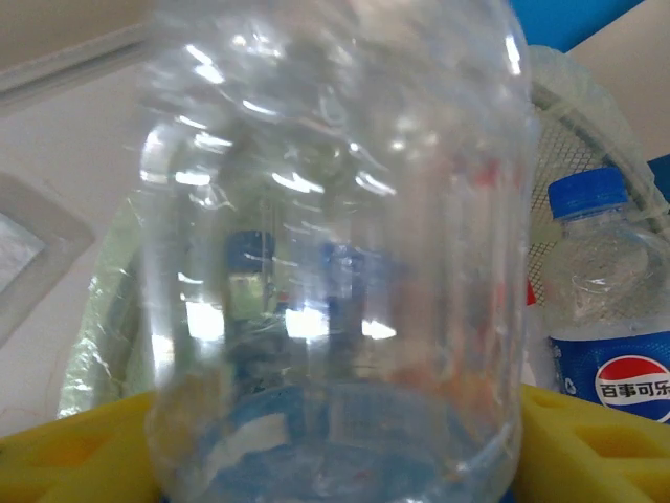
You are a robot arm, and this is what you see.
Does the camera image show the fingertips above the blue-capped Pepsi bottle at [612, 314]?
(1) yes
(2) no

2

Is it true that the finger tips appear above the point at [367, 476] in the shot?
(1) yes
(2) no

1

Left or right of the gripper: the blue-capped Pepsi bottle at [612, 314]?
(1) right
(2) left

1

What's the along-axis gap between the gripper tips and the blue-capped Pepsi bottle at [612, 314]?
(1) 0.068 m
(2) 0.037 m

1

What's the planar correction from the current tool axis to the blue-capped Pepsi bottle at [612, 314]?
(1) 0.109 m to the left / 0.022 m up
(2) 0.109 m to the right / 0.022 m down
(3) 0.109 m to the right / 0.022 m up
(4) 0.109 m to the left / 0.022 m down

2

